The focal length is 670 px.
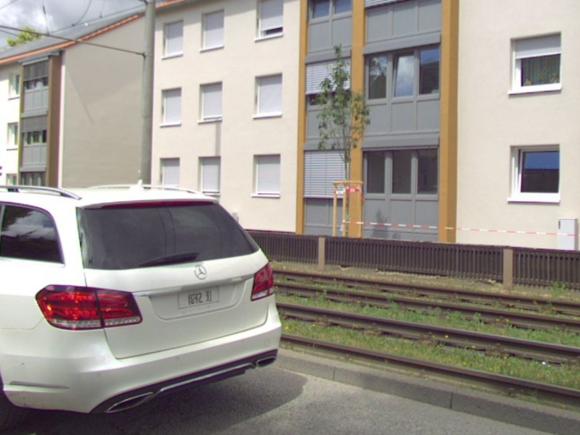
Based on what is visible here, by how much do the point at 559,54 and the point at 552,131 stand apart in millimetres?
1990

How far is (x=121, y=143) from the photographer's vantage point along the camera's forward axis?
111 feet

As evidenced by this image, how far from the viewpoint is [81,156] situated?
106 feet

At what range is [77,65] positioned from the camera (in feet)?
104

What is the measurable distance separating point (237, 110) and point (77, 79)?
1225 cm

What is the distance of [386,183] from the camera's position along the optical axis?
2001 centimetres

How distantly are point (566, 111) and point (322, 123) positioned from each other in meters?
7.28

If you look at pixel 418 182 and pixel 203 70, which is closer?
pixel 418 182

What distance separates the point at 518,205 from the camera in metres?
16.5

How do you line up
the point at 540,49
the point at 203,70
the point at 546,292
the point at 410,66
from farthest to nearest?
the point at 203,70, the point at 410,66, the point at 540,49, the point at 546,292

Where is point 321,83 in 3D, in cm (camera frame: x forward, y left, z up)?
(1691, -82, 334)

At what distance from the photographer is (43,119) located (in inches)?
1258

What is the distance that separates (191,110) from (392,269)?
14604 mm

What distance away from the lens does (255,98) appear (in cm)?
2280

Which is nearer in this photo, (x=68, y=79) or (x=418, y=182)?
(x=418, y=182)

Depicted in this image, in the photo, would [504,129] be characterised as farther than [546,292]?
Yes

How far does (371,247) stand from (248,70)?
11915mm

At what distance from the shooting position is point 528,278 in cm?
1069

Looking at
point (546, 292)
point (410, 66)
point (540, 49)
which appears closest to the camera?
point (546, 292)

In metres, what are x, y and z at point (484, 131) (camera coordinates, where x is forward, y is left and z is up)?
(17.10, -5.05, 2.17)

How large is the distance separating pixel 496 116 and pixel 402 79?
4.00 metres

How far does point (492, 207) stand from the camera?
17.0 metres

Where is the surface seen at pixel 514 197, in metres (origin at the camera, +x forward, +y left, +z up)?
(16.74, -5.68, 0.50)
